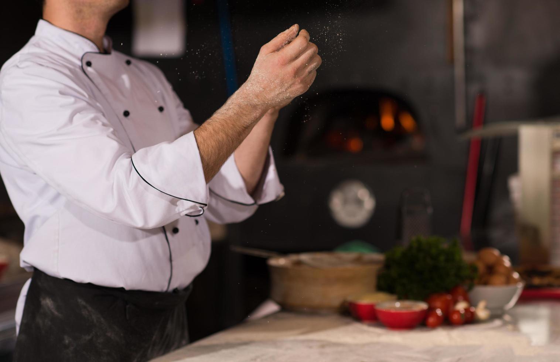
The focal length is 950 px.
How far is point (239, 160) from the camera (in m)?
2.15
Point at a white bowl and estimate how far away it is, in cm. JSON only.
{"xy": [496, 296], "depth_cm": 232.2}
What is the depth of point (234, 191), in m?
2.17
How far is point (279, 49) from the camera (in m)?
1.81
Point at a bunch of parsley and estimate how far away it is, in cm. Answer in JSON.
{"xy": [424, 269], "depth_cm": 229.1}
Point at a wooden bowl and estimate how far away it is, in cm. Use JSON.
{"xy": [321, 279], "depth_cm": 229.3}
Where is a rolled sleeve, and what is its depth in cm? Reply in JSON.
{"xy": [169, 171], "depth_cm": 175.6}
